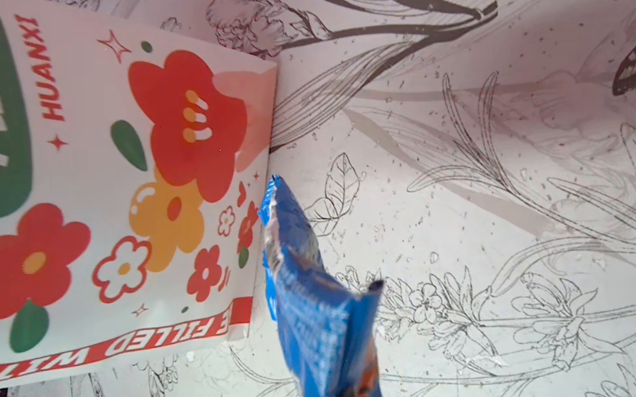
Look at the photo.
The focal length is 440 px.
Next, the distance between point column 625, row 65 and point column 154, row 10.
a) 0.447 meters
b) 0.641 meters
a)

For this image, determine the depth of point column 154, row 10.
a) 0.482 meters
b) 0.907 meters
a)

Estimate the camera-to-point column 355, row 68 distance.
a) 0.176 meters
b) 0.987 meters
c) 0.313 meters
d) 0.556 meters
c)

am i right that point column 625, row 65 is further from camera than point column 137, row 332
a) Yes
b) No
b)

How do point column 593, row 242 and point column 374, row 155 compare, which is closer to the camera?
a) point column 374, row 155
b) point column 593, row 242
b)

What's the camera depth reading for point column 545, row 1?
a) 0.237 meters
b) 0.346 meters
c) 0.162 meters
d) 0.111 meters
a)

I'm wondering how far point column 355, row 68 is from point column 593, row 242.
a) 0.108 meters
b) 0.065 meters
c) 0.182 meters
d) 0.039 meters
c)

